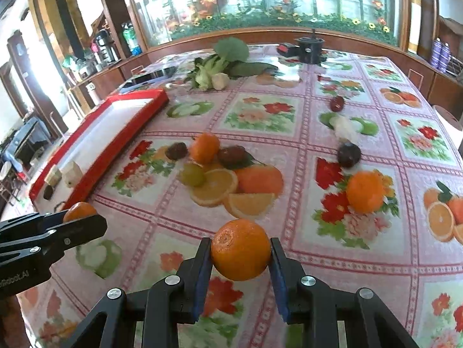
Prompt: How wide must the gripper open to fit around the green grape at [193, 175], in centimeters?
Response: 2.6 centimeters

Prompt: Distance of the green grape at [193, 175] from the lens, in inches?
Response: 7.3 inches

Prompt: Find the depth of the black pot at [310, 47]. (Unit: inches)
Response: 13.0 inches

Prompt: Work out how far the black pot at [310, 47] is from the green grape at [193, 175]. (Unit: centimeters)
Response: 39.6 centimeters

